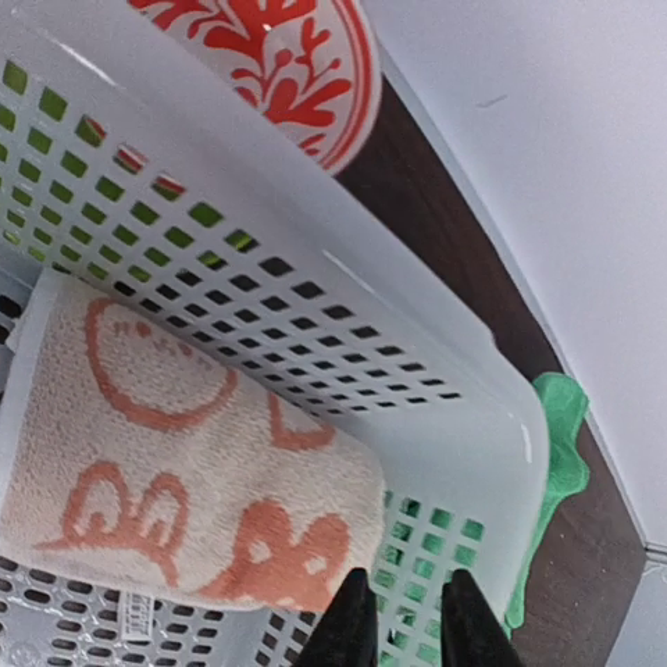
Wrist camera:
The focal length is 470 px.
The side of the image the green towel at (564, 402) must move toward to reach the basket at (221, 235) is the left.
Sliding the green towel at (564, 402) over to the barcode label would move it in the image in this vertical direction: down.
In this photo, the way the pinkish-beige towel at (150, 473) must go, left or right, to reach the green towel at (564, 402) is right.
